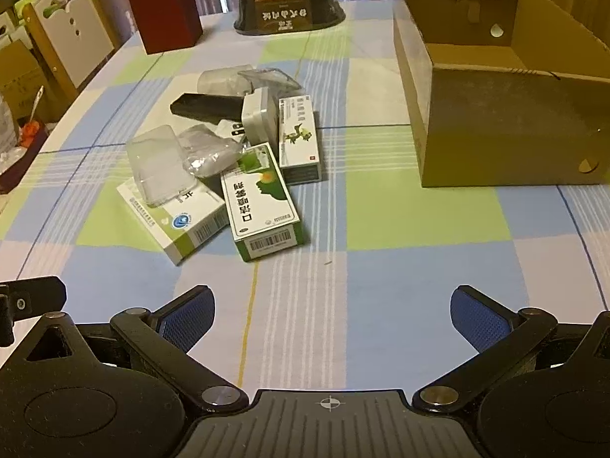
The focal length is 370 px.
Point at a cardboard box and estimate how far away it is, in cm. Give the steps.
Location: (262, 215)
Opposite edges: (228, 210), (288, 192)
Span in the image = √((288 − 228)² + (210 − 192)²) = 63 px
True span ≈ 5.3 cm
Distance = focal length × true span ÷ span in the image = 370 × 5.3 ÷ 63 = 31.1 cm
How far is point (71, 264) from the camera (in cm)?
31.3
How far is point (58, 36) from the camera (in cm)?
90.9
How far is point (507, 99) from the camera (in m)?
0.27
